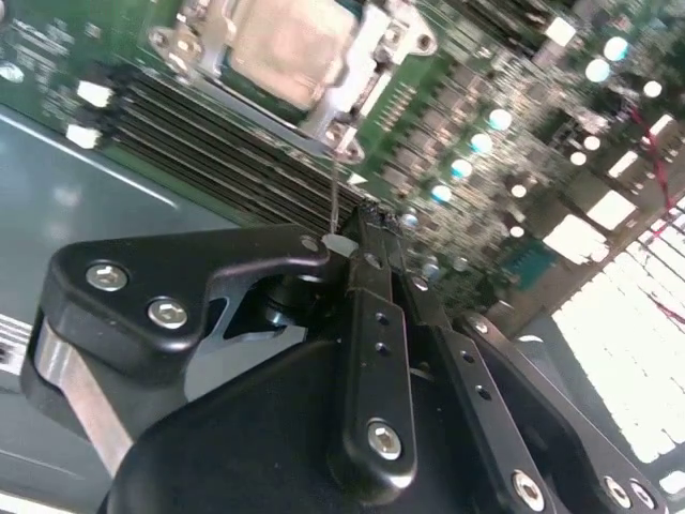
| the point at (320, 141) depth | 19.3 centimeters |
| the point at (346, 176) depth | 20.5 centimeters |
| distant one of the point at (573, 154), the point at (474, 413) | The point at (573, 154) |
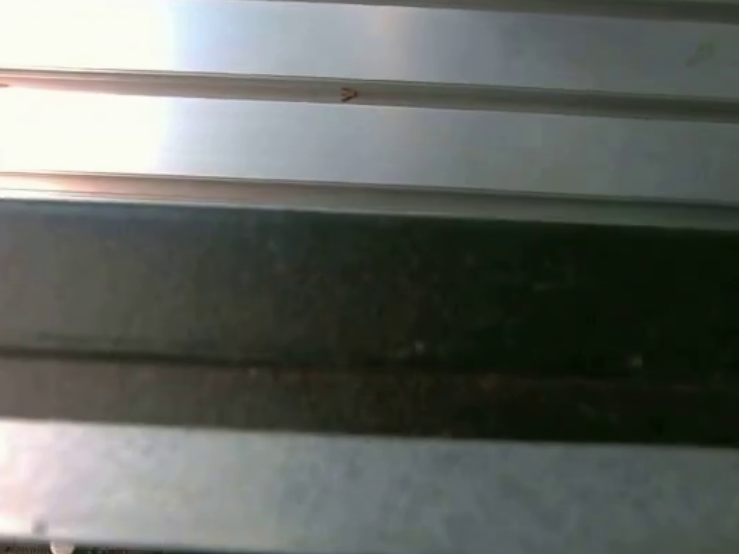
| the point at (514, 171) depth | 20.4 centimeters |
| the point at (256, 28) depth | 21.0 centimeters |
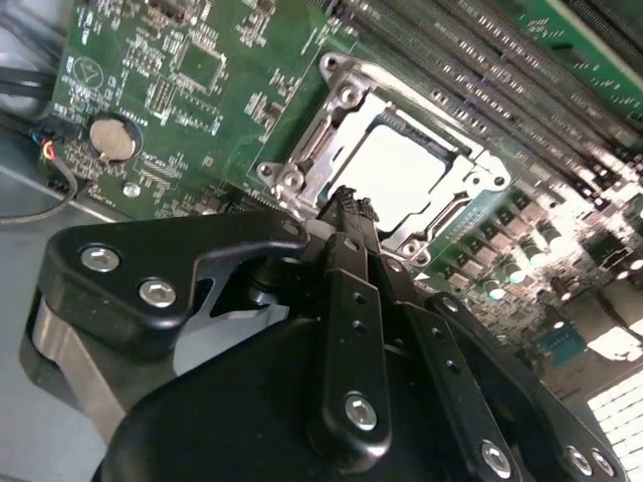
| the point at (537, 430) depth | 8.3 centimeters |
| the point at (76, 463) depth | 12.3 centimeters |
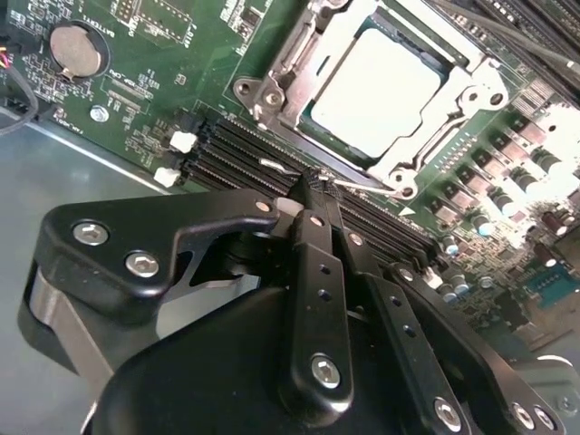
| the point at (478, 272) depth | 21.1 centimeters |
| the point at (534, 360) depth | 19.5 centimeters |
